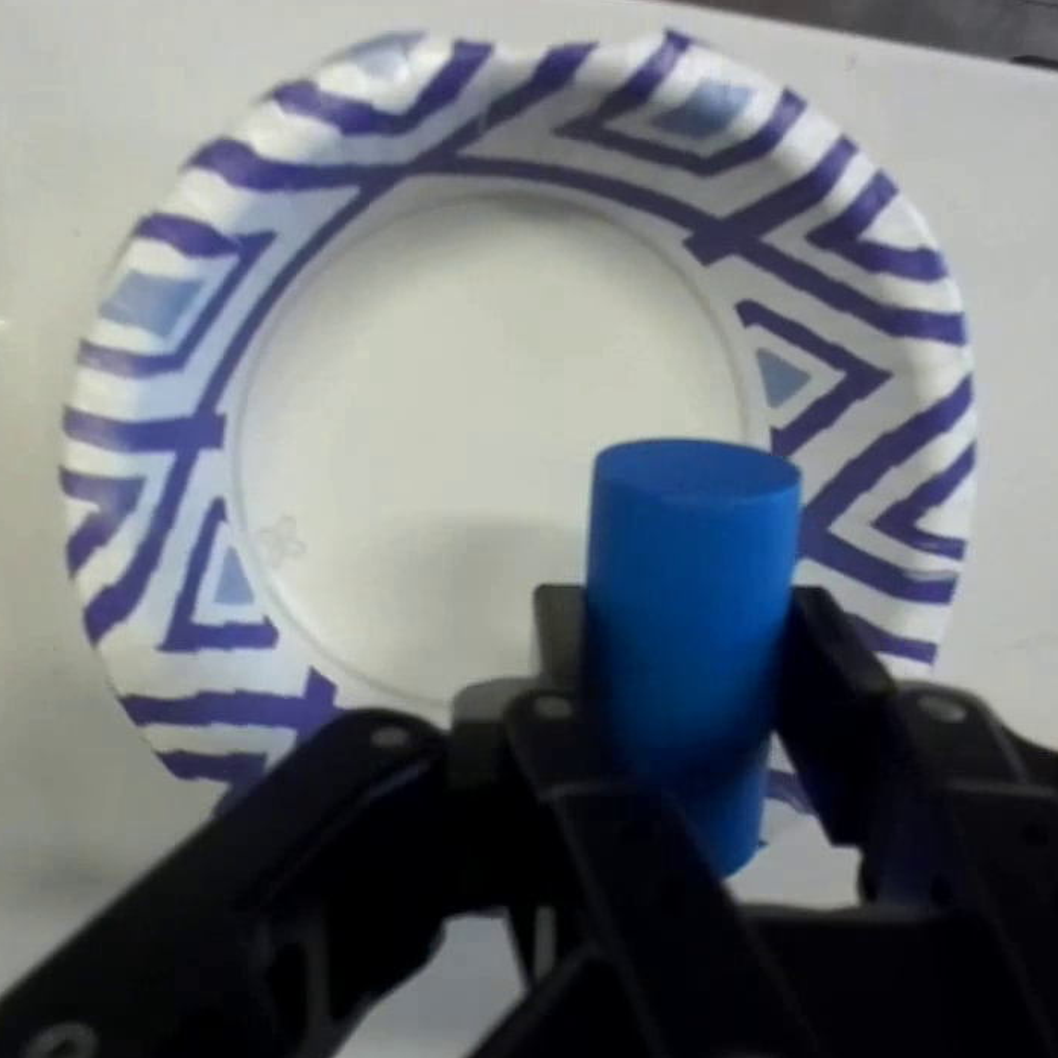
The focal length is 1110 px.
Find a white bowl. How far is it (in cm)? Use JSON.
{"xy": [482, 373], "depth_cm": 20.8}
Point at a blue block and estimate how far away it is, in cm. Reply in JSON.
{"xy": [693, 541], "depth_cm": 14.7}
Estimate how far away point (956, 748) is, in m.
0.118
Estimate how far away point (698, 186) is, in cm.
18.3
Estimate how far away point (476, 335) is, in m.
0.206
